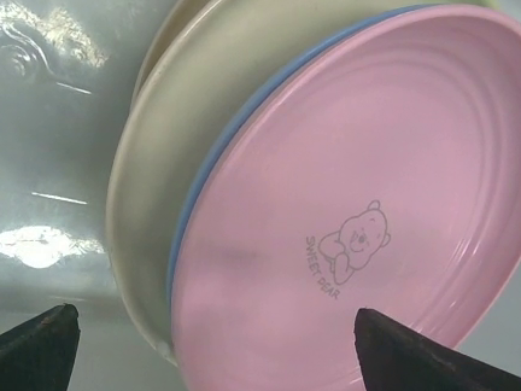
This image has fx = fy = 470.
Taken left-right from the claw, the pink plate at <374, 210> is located 7 cm to the right.
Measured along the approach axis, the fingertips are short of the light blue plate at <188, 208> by 3 cm.
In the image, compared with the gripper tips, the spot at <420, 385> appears lower.
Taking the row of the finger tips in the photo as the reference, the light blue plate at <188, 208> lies above it.
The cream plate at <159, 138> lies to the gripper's left.
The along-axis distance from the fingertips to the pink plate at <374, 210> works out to 7 cm.
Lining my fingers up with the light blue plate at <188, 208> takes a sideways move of 1 cm to the left.
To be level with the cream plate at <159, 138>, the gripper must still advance 6 cm.
